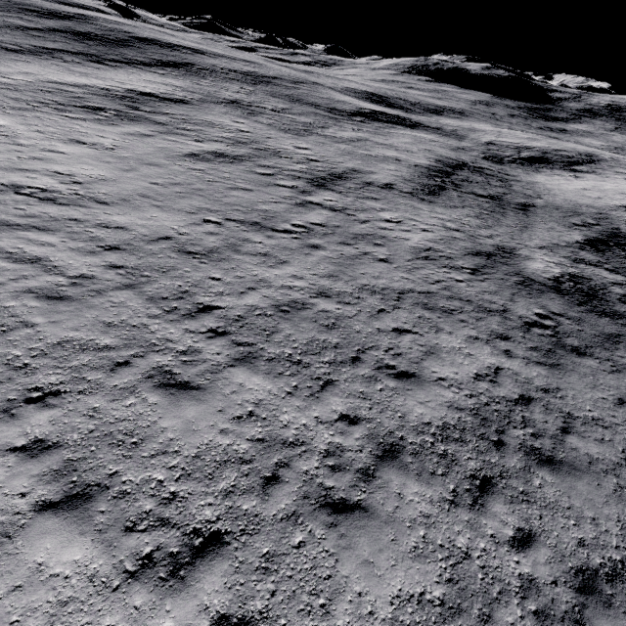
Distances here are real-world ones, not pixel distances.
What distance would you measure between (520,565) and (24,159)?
2207cm

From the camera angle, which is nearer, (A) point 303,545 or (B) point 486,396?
(A) point 303,545

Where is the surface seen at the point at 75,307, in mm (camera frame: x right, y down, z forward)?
(-5965, -135, 7871)

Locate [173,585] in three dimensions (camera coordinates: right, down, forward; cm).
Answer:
(-200, 391, 450)

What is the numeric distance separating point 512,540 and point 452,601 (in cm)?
194

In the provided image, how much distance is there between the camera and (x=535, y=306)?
13688 mm

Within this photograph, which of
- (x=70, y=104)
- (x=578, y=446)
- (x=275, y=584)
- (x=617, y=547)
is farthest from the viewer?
(x=70, y=104)

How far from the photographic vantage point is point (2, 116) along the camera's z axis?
18.2m

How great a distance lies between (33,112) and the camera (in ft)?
65.9

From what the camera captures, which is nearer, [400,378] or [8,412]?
[8,412]

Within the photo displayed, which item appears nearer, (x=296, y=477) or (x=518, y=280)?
(x=296, y=477)

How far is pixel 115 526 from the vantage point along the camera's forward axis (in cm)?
481

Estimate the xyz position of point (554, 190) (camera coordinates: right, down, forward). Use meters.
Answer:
(23.65, -12.04, 30.70)

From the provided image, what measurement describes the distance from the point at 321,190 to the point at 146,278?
13.3 metres

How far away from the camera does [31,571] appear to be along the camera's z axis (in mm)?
4184

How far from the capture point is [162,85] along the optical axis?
117 ft

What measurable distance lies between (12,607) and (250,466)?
340cm

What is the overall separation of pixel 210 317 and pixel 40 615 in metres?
6.18

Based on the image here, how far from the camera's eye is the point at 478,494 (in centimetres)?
678

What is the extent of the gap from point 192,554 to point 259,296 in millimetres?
6786

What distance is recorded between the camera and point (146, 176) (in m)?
15.8

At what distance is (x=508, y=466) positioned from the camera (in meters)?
7.47

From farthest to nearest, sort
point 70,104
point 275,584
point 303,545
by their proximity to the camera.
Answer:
point 70,104 > point 303,545 > point 275,584
